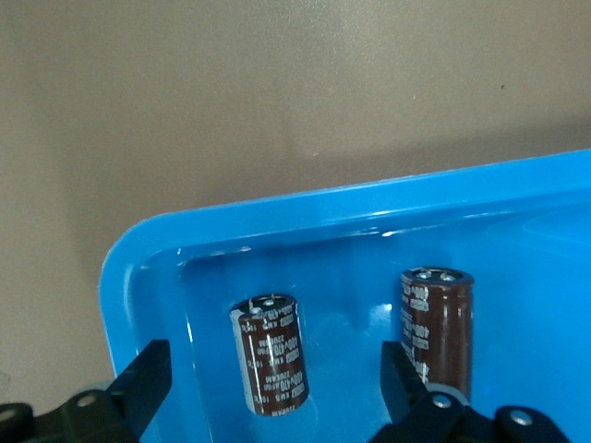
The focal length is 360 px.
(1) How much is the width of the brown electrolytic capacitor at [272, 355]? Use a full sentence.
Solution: Width-wise, the brown electrolytic capacitor at [272, 355] comes in at 0.028 m.
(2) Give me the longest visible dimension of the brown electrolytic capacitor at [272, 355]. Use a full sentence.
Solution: The longest measurement of the brown electrolytic capacitor at [272, 355] is around 0.052 m.
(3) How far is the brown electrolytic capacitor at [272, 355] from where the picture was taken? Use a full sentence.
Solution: Seen from the camera, the brown electrolytic capacitor at [272, 355] lies at a depth of 0.149 m.
